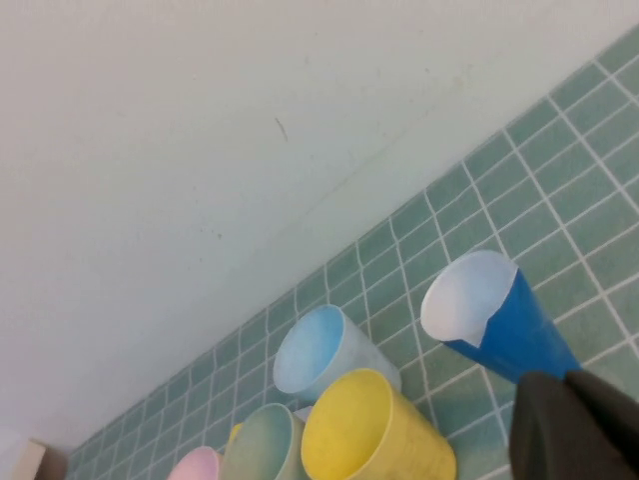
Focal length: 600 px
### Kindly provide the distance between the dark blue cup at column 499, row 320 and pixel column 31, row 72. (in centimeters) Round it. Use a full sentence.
The dark blue cup at column 499, row 320 and pixel column 31, row 72 are 44 cm apart.

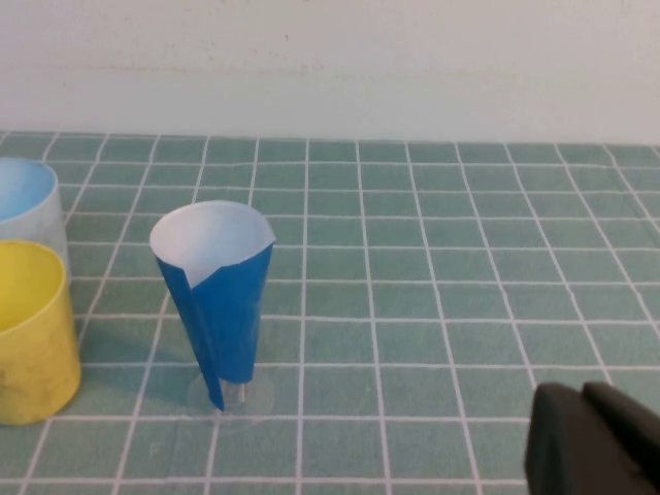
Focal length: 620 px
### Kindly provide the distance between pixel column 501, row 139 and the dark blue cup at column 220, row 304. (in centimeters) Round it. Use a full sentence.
Pixel column 501, row 139 and the dark blue cup at column 220, row 304 are 39 cm apart.

